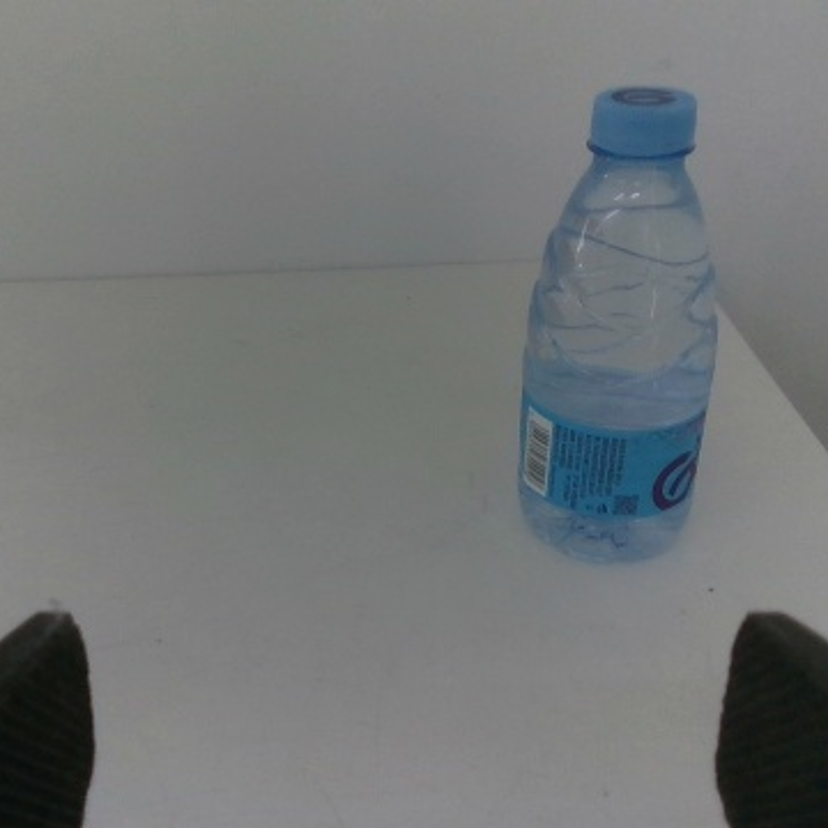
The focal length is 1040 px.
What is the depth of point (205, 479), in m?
0.453
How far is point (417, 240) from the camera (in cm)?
62.9
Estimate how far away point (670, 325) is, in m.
0.343
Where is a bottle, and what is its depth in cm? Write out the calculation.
Position in the image: (619, 330)
Edge pixels: (596, 559), (650, 89)
Apparent size = sqrt((650 - 596)^2 + (559 - 89)^2) = 473 px
Actual size ≈ 16.9 cm
Distance from the camera = focal length * actual size / apparent size = 1040 * 16.9 / 473 = 37.2 cm
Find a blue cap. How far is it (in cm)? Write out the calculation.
Position in the image: (640, 113)
Edge pixels: (592, 121), (695, 121)
Apparent size = 695 - 592 = 103 px
Actual size ≈ 3.0 cm
Distance from the camera = focal length * actual size / apparent size = 1040 * 3.0 / 103 = 30.3 cm
